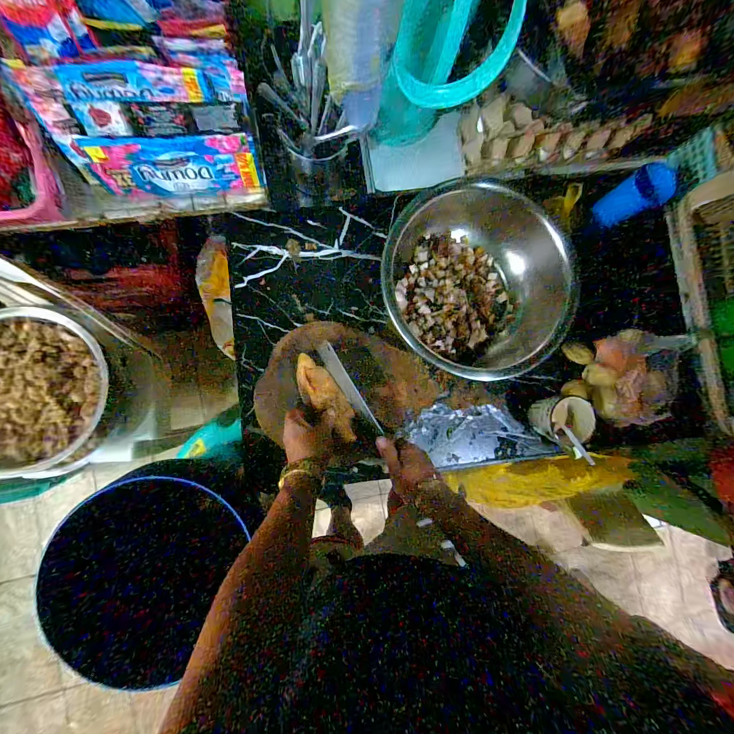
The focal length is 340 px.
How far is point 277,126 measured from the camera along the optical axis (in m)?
0.530

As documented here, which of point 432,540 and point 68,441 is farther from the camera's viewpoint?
point 68,441

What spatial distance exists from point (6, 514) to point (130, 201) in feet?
4.130

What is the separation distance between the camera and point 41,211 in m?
0.551

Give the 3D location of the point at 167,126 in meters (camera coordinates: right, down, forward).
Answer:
(-0.298, -0.359, 0.512)

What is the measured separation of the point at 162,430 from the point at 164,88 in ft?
2.555

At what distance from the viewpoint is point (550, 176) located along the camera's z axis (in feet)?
2.078

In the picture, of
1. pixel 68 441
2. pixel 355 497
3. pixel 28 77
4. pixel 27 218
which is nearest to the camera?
pixel 28 77

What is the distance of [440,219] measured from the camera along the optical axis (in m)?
0.683

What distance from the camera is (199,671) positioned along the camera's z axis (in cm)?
29.6

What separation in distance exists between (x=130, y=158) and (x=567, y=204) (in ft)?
2.418

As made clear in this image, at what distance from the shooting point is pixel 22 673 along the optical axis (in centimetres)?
114.8

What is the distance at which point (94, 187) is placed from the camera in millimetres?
530

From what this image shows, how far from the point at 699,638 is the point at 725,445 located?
1439 mm

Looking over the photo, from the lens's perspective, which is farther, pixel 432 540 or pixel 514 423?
pixel 514 423

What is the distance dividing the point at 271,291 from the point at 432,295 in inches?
12.38

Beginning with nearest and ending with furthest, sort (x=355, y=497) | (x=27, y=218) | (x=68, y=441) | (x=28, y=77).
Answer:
(x=28, y=77) < (x=27, y=218) < (x=68, y=441) < (x=355, y=497)

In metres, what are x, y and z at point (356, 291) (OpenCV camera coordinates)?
(-0.022, -0.154, 0.696)

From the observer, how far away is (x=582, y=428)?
2.167 feet

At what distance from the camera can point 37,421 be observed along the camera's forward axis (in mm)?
703

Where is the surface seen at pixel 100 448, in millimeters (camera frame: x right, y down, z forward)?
(-648, 199, 832)

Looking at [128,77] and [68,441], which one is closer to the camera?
[128,77]

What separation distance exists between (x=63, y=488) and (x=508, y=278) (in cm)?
154.4
